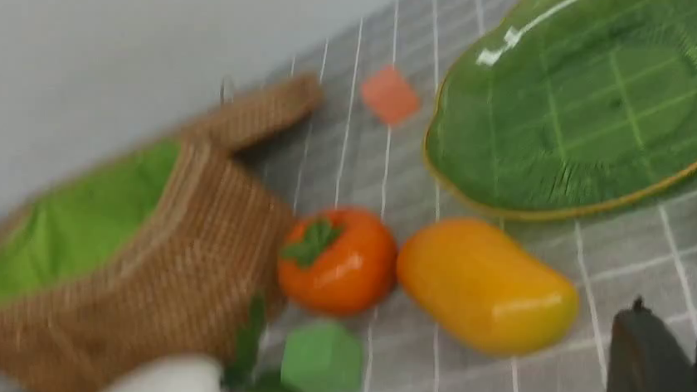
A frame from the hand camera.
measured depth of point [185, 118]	945 mm.
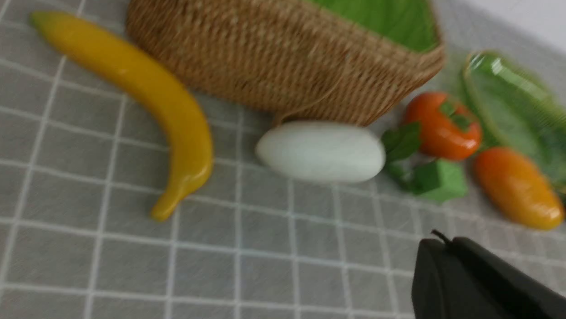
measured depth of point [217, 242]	319 mm.
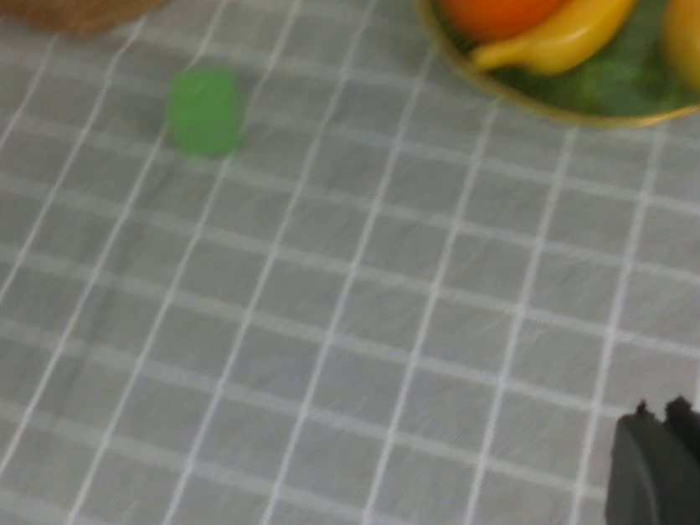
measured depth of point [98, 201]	463 mm.
